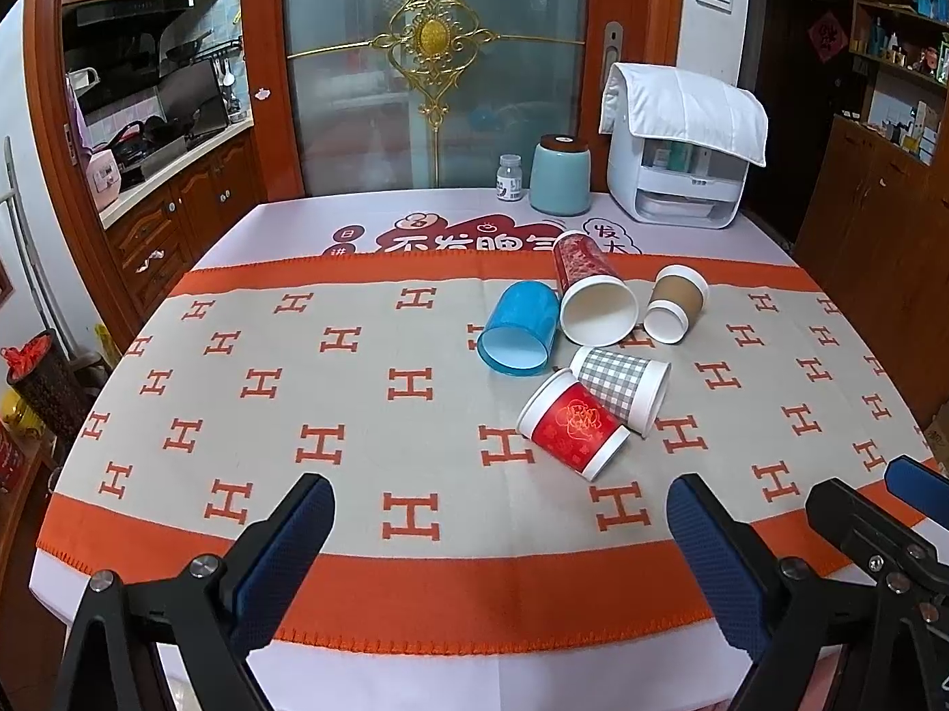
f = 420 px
> width of the red cup located at x=561, y=418? Report lengths in meters. Number only.
0.059
> How far away does the red cup located at x=561, y=418 sit from the point where this was shot? Report lengths in meters. Number only.
0.343
> Estimate the real-world distance between the blue cup located at x=516, y=338 and the brown cup located at x=678, y=295. Report lengths in meters. Number only.
0.217
> What's the minimum gripper opening that fits around the blue cup located at x=516, y=338? Report lengths in meters. Number only.
0.070
> How long is the red cup located at x=561, y=418? Report lengths in meters. Number only.
0.083
> Looking at this picture, how long is the blue cup located at x=516, y=338? Report lengths in meters. Number only.
0.113
